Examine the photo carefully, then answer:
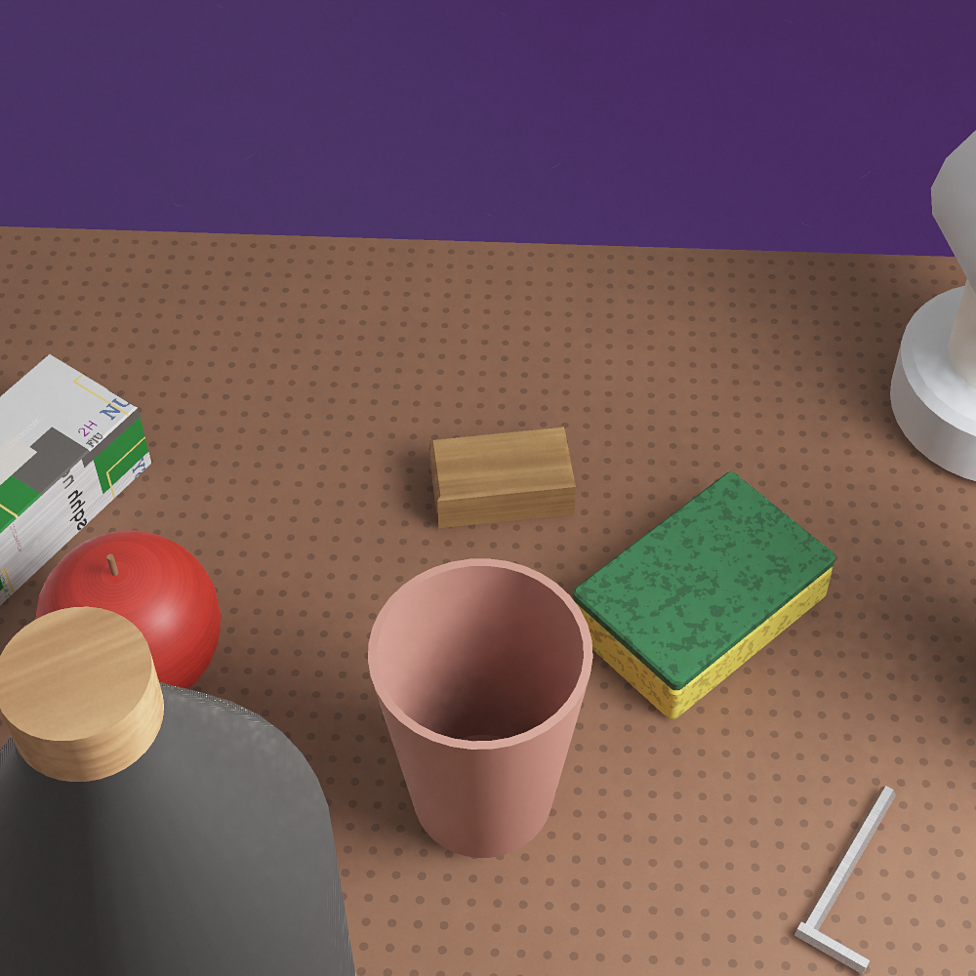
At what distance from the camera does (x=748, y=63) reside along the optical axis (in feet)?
7.620

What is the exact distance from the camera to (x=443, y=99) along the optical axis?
2286 millimetres

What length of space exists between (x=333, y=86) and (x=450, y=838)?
1.770 m

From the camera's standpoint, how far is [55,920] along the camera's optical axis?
0.375 m

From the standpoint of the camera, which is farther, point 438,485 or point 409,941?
point 438,485

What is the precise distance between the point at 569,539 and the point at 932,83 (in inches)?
67.46

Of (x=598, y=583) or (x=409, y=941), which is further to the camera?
(x=598, y=583)

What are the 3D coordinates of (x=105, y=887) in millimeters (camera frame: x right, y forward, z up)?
(-77, 370, -80)

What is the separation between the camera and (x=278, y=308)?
83.2cm

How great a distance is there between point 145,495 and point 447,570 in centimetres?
19.6

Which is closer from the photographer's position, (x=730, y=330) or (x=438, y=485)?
(x=438, y=485)

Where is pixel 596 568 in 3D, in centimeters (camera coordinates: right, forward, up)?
(4.4, 74.4, -3.3)

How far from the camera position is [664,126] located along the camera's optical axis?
2.253 metres

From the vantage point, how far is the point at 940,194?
72.3 centimetres

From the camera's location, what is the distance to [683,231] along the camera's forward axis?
214.2 centimetres

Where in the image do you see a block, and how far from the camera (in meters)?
(502, 477), 0.745 meters

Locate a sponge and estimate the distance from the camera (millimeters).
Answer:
(703, 593), 702 millimeters

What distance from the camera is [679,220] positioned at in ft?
7.067

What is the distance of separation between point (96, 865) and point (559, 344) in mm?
484
